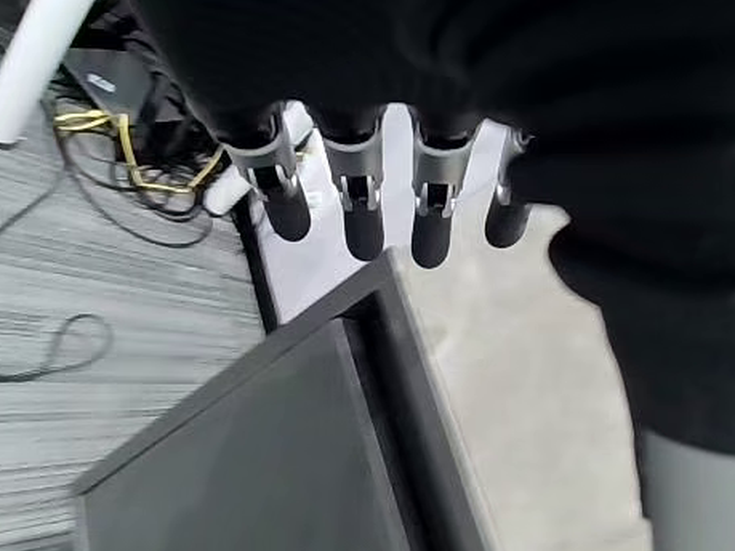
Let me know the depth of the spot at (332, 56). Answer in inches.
2.9 inches.
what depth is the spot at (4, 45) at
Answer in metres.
0.925 metres from the camera.
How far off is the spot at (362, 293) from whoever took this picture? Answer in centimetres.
29.6 centimetres.
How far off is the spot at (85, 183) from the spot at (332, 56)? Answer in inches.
Looks like 37.3 inches.
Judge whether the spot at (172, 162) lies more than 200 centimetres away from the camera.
no
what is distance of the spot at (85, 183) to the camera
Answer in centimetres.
About 89.5 centimetres from the camera.
